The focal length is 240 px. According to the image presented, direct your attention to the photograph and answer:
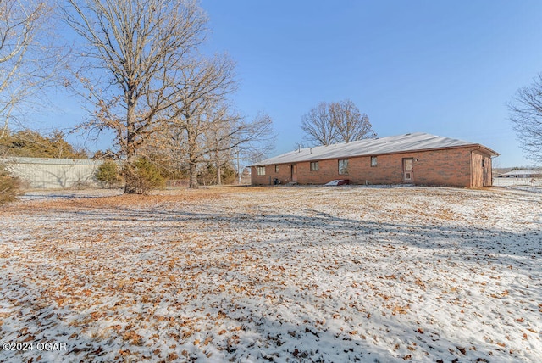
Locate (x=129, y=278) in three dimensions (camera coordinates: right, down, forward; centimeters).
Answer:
(-181, 125, 308)

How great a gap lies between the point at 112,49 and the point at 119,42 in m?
0.55

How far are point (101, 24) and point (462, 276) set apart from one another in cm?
1773

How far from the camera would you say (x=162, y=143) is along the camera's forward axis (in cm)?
1313

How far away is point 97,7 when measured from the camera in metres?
12.3

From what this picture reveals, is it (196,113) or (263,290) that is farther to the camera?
(196,113)

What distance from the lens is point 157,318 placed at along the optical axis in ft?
7.39

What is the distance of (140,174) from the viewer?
43.5ft

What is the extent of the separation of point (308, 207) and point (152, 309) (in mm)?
6882

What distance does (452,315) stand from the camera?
240cm

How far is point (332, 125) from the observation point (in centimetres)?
3762

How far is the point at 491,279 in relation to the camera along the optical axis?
319 centimetres

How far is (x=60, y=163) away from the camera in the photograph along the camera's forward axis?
24047 mm

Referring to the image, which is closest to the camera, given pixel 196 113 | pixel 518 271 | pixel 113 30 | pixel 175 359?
pixel 175 359

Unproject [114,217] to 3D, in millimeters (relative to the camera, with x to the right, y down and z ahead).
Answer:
(-4682, 1079, 7176)

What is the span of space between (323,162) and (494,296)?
20338 mm

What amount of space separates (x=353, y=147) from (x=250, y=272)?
22264 millimetres

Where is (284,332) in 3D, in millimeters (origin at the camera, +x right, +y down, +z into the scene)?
(116, 1329, 2117)

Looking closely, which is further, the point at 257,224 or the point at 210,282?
the point at 257,224

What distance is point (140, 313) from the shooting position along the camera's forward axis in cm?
232

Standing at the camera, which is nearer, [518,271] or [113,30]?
[518,271]

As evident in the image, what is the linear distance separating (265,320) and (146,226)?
194 inches

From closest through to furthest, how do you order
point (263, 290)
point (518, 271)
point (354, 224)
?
point (263, 290)
point (518, 271)
point (354, 224)
